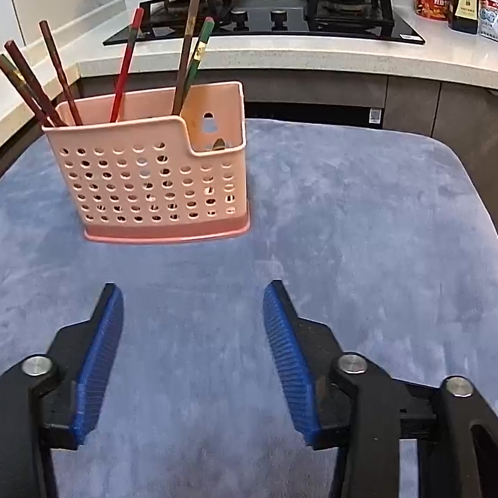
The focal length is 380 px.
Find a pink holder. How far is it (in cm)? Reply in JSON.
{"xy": [145, 177], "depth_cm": 34.9}
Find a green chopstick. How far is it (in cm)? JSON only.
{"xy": [209, 21], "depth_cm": 30.6}
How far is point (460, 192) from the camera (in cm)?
39.1
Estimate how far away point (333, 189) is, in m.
0.432
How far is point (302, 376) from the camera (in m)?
0.076
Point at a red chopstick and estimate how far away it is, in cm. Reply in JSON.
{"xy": [138, 13], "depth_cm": 32.8}
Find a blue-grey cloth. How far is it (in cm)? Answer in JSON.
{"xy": [195, 478], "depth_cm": 21.5}
